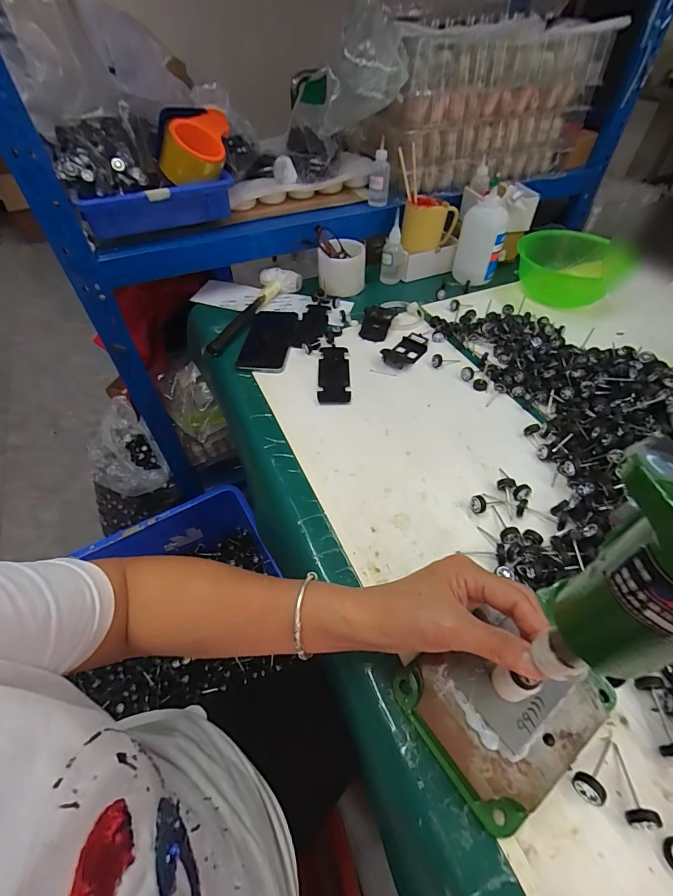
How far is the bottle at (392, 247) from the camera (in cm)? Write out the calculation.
Opposite edges: (398, 208), (386, 285)
Physical size ≈ 15.1 cm
Apparent size = sqrt((398 - 386)^2 + (285 - 208)^2) = 78 px
Focal length ≈ 390 px
Depth = focal length * physical size / apparent size = 390 * 15.1 / 78 = 75.5 cm
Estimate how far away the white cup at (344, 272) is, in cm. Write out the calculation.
Opposite edges: (341, 239), (341, 298)
Physical size ≈ 11.4 cm
Apparent size = 298 - 239 = 59 px
Depth = focal length * physical size / apparent size = 390 * 11.4 / 59 = 75.4 cm
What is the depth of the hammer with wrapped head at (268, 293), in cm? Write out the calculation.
Opposite edges: (206, 351), (299, 274)
Physical size ≈ 21.2 cm
Apparent size = sqrt((299 - 206)^2 + (351 - 274)^2) = 121 px
Depth = focal length * physical size / apparent size = 390 * 21.2 / 121 = 68.3 cm
